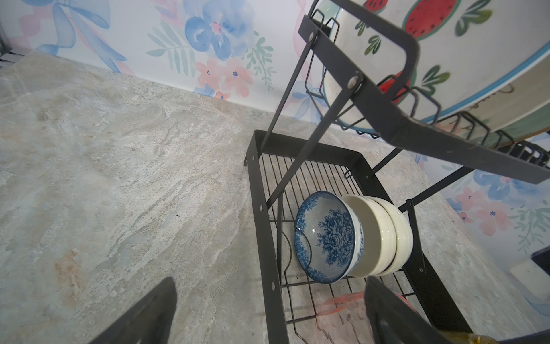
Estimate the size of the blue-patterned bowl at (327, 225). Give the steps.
Physical size ≈ 11.7 cm
Edge pixels: (301, 205), (351, 269)
Size in the image = sqrt((351 - 301)^2 + (269 - 205)^2) = 81 px
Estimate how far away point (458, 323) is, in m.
0.277
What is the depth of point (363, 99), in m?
0.137
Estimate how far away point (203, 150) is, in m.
0.379
